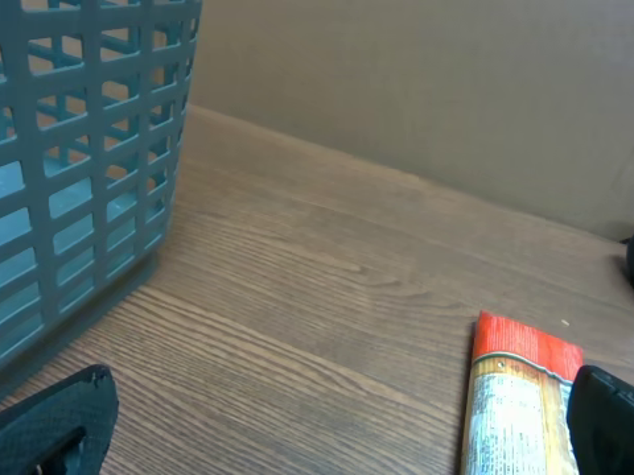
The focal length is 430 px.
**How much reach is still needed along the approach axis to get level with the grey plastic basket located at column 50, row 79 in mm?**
110 mm

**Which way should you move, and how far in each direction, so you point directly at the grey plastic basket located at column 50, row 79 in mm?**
113 mm to the left, 55 mm up

